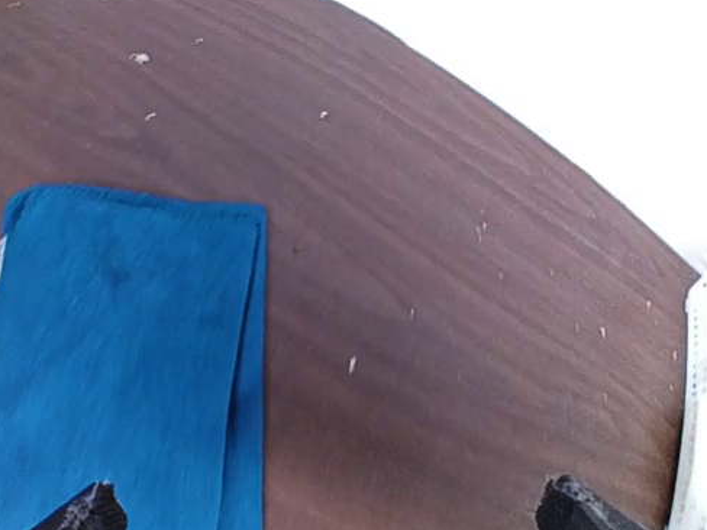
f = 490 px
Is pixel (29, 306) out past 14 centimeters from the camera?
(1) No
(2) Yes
(2)
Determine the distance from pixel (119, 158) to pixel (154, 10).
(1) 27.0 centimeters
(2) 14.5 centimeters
(2)
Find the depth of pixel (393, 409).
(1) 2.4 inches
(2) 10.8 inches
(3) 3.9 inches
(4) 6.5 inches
(2)
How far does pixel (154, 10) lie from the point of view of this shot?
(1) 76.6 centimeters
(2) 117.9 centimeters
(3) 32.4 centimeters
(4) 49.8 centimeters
(3)
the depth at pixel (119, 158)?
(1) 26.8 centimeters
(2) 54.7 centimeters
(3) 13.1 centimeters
(1)
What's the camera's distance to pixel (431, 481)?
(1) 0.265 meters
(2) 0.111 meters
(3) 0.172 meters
(1)
